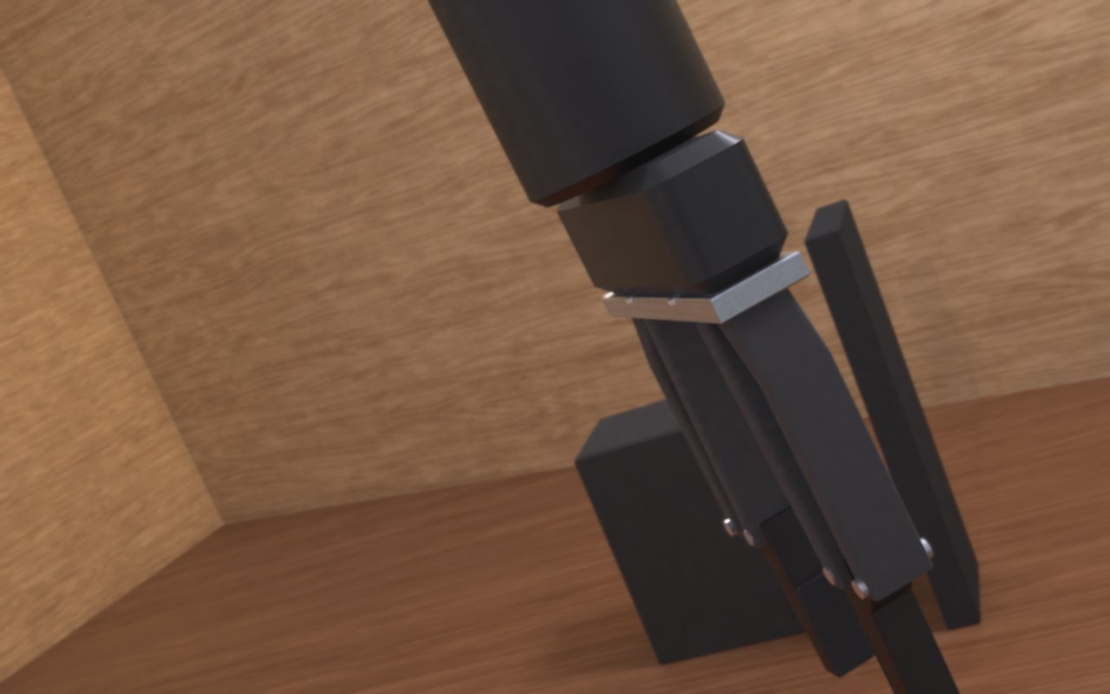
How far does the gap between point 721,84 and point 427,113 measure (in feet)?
2.451

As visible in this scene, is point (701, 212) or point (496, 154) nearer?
point (701, 212)

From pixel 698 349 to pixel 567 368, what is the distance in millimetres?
2907

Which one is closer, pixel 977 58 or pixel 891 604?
pixel 891 604

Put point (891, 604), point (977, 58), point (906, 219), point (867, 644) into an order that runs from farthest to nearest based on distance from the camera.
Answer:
point (906, 219)
point (977, 58)
point (867, 644)
point (891, 604)

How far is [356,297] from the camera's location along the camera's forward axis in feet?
11.562

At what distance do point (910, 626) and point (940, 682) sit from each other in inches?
0.64

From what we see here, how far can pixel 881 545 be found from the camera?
0.300m

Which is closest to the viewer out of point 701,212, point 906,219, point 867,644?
point 701,212

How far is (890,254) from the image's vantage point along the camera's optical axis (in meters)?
2.724

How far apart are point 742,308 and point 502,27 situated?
81 millimetres

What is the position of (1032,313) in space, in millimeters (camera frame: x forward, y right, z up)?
(2622, 905, 63)

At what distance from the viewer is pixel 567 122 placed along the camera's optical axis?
0.304 metres

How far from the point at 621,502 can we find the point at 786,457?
183.0 centimetres

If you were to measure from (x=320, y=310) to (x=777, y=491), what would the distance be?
332.0 cm

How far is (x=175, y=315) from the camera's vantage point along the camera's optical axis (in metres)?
3.921

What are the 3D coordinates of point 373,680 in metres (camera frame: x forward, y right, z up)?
(2.612, -0.343, -0.630)

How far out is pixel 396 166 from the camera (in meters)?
3.285

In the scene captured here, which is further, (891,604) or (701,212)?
(891,604)

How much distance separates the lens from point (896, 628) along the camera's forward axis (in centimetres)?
31.7

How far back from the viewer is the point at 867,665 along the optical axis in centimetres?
196.2

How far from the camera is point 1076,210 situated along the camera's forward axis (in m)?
2.503

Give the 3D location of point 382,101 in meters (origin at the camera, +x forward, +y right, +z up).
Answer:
(3.228, -0.402, 0.574)
